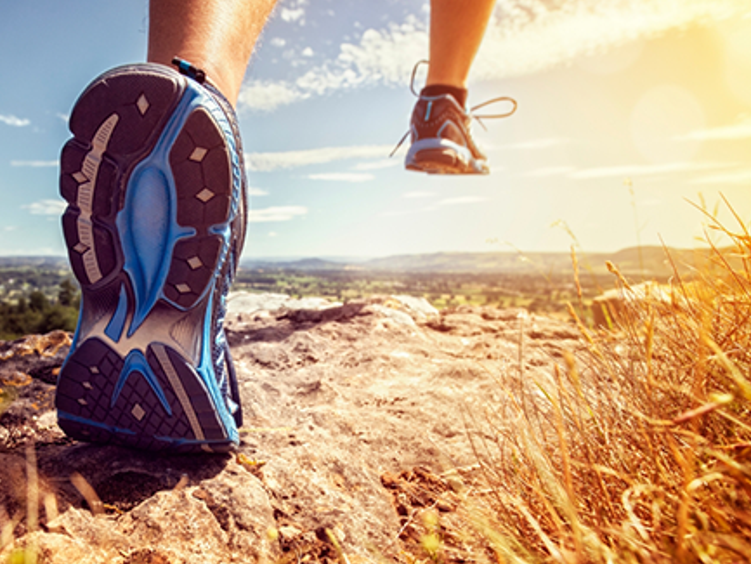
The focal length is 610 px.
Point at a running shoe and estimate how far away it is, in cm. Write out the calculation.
Location: (153, 259)
Endpoints: (153, 65), (153, 450)
Size in pixels = 450 - 65 = 385 px
True size ~ 28.0 cm
Depth = focal length * true size / size in pixels = 610 * 28.0 / 385 = 44.4 cm
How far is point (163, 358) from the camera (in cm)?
43.6
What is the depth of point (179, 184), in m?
0.441
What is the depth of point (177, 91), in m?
0.425
